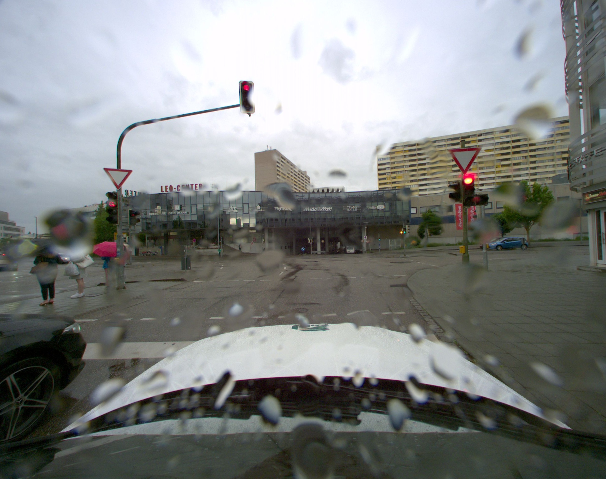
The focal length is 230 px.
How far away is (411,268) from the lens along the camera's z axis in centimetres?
1161

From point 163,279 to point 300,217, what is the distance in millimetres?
38188

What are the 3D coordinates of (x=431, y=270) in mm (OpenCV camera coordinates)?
(5744, 1474, 10500)

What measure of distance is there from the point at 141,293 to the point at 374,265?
39.3 ft

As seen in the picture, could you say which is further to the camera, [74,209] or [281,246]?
[74,209]

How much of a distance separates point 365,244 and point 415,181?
1757 inches

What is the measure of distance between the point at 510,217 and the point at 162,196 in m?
44.1

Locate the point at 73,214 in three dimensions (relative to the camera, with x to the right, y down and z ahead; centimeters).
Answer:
(-7898, -785, 7667)

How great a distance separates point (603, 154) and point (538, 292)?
253 inches

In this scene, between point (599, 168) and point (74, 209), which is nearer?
point (599, 168)

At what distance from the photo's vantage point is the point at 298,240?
65185mm

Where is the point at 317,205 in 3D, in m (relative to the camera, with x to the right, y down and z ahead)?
(2.13, -6.62, 47.41)

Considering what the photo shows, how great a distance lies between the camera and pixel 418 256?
812 inches

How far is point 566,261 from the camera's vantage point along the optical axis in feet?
38.0

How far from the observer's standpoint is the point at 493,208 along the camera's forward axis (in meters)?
47.0

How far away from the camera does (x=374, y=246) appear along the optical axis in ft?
179

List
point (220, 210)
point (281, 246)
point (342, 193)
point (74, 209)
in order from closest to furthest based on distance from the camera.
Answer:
point (220, 210) < point (342, 193) < point (281, 246) < point (74, 209)

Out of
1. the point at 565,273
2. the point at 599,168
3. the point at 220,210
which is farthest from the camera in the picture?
the point at 220,210

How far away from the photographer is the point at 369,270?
11439 mm

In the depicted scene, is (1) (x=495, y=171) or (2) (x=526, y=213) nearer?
(1) (x=495, y=171)

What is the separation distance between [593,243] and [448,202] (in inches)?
1798

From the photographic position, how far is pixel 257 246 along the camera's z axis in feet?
160

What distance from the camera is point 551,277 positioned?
747 cm
